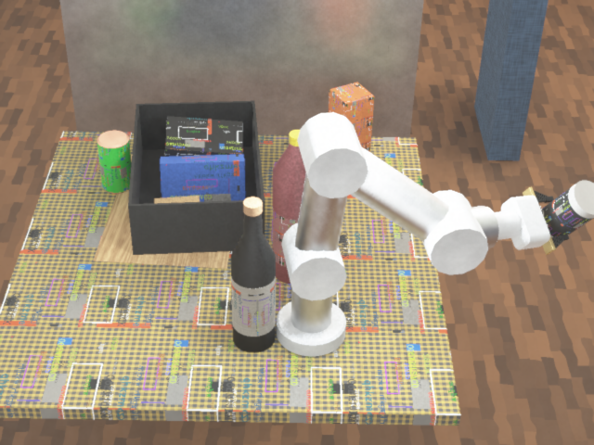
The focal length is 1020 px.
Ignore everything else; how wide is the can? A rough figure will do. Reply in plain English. The can is roughly 7 centimeters across.
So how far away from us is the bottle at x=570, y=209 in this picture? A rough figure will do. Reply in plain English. Relative to the camera, the bottle at x=570, y=209 sits at a depth of 171 centimeters.
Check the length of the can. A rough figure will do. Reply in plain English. Taking its longest dimension, the can measures about 13 centimeters.
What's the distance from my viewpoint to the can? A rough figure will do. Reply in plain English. The camera's distance to the can comes out to 213 centimeters.
